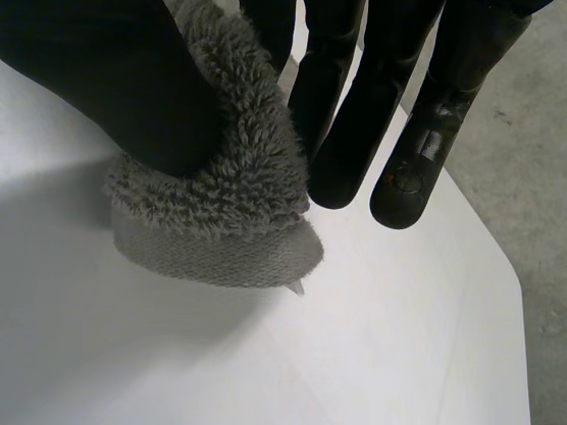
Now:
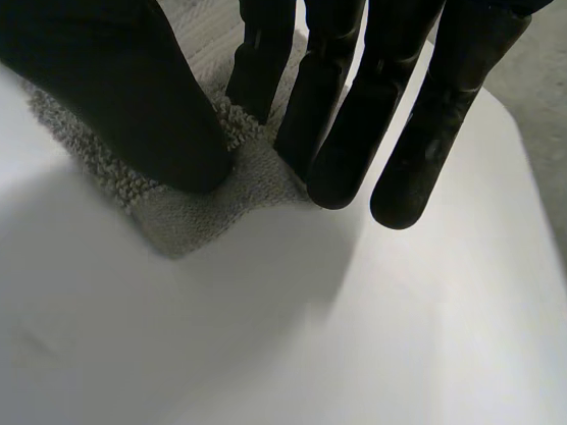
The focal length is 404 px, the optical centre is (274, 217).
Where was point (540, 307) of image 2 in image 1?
out of view
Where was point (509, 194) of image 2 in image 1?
[500, 380]
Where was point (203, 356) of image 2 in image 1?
out of view
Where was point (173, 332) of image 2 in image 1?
out of view
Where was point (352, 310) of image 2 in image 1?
out of view
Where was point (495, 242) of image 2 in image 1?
out of view
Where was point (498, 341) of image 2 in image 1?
out of view
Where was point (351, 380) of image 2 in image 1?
out of view
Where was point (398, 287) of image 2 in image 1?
out of view
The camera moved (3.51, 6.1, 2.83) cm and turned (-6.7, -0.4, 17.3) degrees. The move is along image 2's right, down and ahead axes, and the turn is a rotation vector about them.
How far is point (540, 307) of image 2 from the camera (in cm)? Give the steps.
Match in image 1: out of view, so can't triangulate
Depth ≈ 26.2 cm
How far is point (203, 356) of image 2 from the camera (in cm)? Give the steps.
Match in image 1: out of view, so can't triangulate
Depth ≈ 11.2 cm
